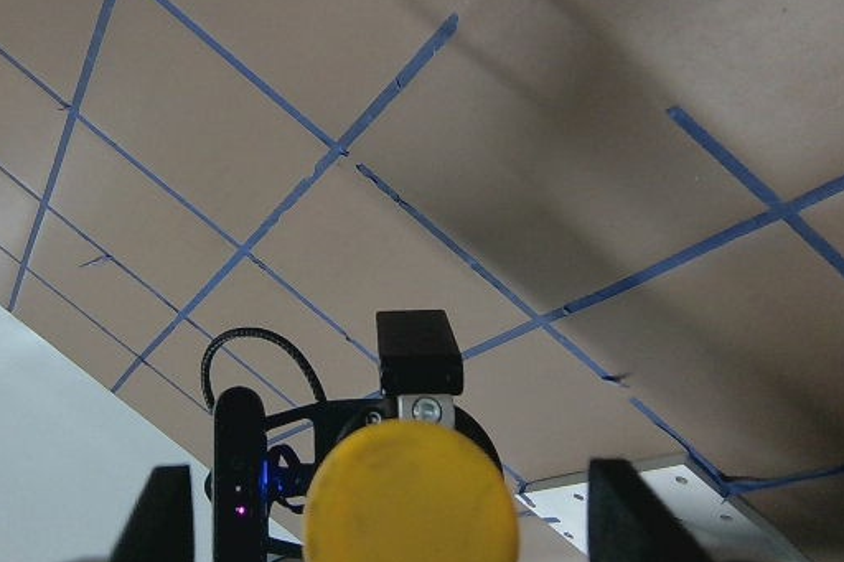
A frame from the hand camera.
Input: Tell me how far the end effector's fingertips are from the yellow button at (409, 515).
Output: 11 millimeters.
